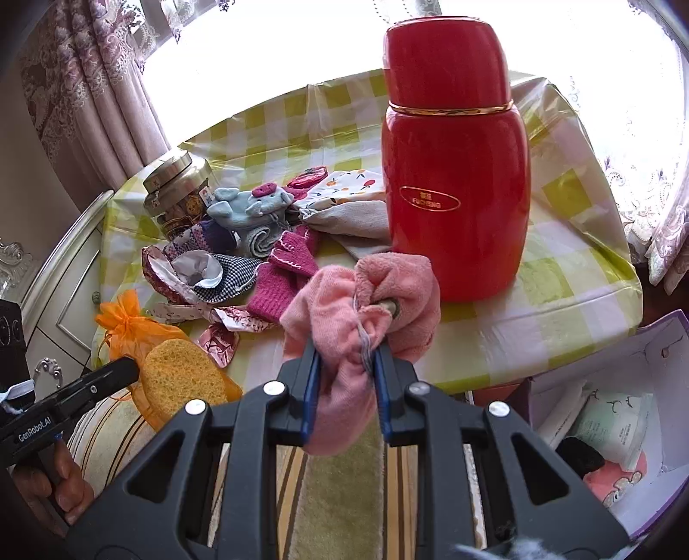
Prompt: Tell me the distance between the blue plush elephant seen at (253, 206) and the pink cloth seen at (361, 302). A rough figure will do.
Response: 279 mm

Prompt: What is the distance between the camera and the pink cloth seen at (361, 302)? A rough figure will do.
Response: 115 mm

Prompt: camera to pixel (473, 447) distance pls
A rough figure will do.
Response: 61 mm

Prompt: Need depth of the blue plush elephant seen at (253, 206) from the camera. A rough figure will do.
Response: 338 mm

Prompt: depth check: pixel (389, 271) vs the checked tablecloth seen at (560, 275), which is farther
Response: the checked tablecloth seen at (560, 275)

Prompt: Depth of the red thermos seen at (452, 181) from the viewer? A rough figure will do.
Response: 152 mm

